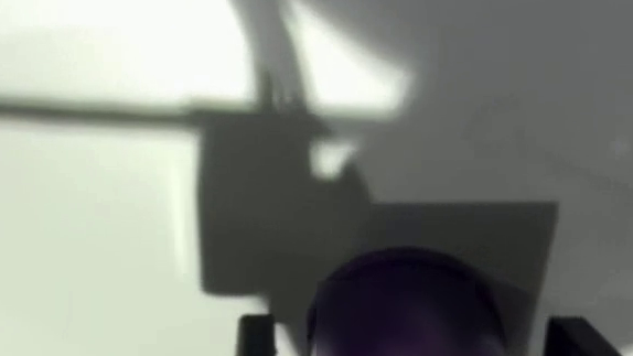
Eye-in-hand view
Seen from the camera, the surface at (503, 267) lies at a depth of nineteen centimetres.
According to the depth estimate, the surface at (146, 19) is seventeen centimetres from the camera.
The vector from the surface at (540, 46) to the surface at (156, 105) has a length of eight centimetres.
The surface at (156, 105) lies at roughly seventeen centimetres from the camera.
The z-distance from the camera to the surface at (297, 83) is seventeen centimetres.
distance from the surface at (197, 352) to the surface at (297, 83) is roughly seven centimetres
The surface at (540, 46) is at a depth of seventeen centimetres.
